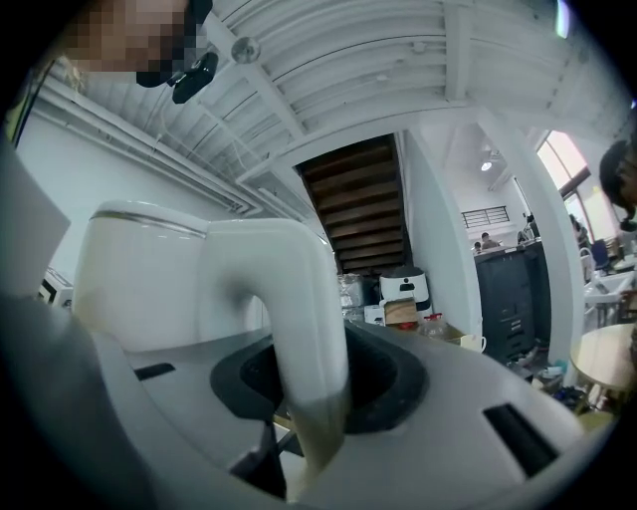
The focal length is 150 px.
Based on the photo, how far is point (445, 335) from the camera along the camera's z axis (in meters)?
0.94

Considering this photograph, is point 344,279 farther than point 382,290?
Yes

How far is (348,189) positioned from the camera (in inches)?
82.34

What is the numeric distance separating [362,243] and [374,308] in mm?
1406

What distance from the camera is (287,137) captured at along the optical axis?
5.187 ft

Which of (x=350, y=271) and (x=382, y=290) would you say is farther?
(x=350, y=271)

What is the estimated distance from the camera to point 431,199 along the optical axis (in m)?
1.22

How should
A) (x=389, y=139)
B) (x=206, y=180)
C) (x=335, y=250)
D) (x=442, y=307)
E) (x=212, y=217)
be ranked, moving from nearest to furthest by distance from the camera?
(x=442, y=307) → (x=389, y=139) → (x=206, y=180) → (x=212, y=217) → (x=335, y=250)

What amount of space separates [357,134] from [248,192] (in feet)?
6.19

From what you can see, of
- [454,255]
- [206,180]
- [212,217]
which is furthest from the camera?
[212,217]

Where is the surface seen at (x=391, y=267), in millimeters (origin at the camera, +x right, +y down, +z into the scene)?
(1369, 305, 2743)

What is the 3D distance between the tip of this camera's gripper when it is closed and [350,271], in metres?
3.06

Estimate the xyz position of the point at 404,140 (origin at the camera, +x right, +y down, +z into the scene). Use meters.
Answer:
(1.015, -1.343, 1.440)

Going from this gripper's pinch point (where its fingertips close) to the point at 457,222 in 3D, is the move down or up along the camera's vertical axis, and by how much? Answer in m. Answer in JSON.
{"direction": "up", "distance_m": 0.270}

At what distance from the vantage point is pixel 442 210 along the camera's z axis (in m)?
1.03

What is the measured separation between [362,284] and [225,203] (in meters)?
2.51

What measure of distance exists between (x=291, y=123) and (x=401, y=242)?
2.41 metres

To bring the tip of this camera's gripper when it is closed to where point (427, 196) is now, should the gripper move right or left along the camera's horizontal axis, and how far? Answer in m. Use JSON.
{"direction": "right", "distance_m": 1.098}

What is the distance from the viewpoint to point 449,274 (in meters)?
1.06

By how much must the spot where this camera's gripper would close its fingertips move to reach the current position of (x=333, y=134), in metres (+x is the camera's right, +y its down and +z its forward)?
(0.144, -1.272, 1.232)

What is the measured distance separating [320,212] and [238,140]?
1.51 m

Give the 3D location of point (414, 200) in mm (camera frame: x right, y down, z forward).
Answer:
(1272, -692, 1794)

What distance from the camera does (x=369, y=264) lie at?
287.2cm

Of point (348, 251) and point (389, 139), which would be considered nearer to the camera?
point (389, 139)

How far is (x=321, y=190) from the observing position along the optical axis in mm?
2100

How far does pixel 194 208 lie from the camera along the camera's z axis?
6.038ft

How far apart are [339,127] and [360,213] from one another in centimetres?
124.8
